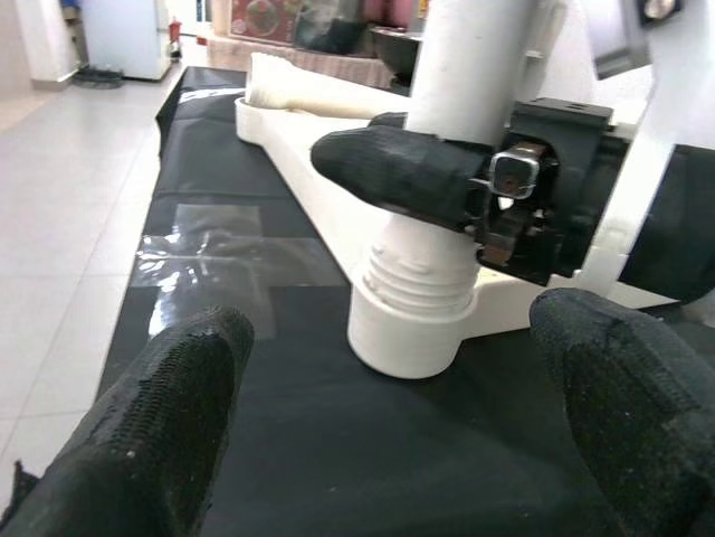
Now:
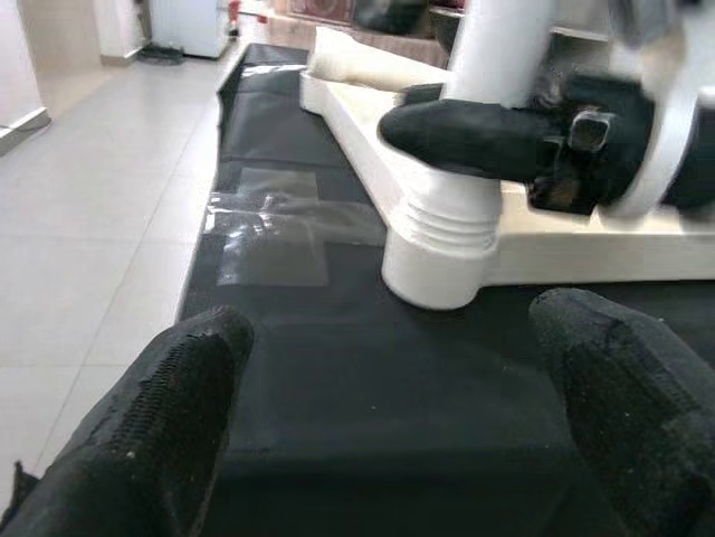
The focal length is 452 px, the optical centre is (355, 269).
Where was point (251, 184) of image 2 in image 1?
[188, 222]
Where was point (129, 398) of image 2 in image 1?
on the gripper
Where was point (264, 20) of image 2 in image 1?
[203, 42]
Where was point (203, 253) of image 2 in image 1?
[131, 309]
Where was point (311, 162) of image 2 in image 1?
[253, 194]
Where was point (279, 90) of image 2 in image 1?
[220, 115]
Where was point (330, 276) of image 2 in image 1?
[276, 326]
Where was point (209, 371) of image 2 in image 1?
on the gripper
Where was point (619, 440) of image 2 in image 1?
on the gripper
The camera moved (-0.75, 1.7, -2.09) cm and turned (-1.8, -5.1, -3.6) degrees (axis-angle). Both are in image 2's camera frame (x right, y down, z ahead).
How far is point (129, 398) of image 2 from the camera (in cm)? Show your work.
Match in image 1: it moves with the camera, so can't triangulate
Depth ~ 6.5 cm
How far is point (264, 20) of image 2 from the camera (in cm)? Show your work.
Match in image 1: (203, 42)
Lens distortion: small
Without the rotation = (203, 42) rotated by (1.8, 5.1, 3.6) degrees = (259, 22)
Parallax in x = 259 - 264 = -5 px, too small to triangulate
Depth ~ 101.4 cm
